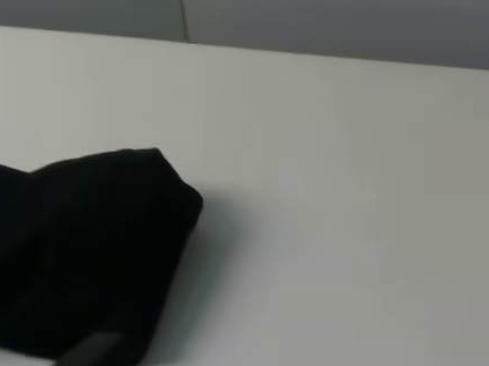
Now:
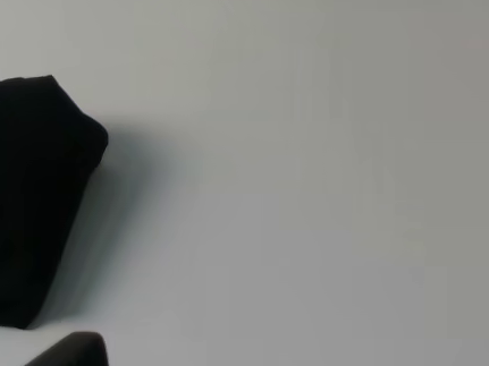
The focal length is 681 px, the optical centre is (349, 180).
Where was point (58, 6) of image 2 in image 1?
[160, 86]
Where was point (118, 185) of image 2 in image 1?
[211, 246]
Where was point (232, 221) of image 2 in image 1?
[309, 283]
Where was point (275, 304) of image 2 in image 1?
[347, 360]
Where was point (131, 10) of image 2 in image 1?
[222, 91]
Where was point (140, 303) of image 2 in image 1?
[229, 353]
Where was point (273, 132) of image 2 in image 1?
[346, 203]
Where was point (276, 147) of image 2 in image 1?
[348, 217]
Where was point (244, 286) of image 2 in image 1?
[320, 342]
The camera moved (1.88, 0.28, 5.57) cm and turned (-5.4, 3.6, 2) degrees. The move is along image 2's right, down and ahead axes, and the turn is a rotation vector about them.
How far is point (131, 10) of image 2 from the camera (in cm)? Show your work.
Match in image 1: (222, 91)
Lens distortion: small
With the camera's turn undone = (222, 91) rotated by (5.4, -3.6, -2) degrees = (170, 28)
Parallax in x = 170 - 131 = 39 px
Pixels from centre = 170 - 349 = -179 px
Depth = (focal length × move right - pixels from centre × move ahead) / parallax = (681 × 1.88 - (-179) × 5.57) / 39 = (1280.28 - (-997.03)) / 39 = 2277.31 / 39 = 58.4 cm
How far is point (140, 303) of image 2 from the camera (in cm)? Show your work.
Match in image 1: (229, 353)
Lens distortion: small
With the camera's turn undone = (229, 353) rotated by (5.4, -3.6, -2) degrees = (192, 293)
Parallax in x = 192 - 140 = 52 px
Pixels from centre = 192 - 349 = -157 px
Depth = (focal length × move right - pixels from centre × move ahead) / parallax = (681 × 1.88 - (-157) × 5.57) / 52 = (1280.28 - (-874.49)) / 52 = 2154.77 / 52 = 41.4 cm
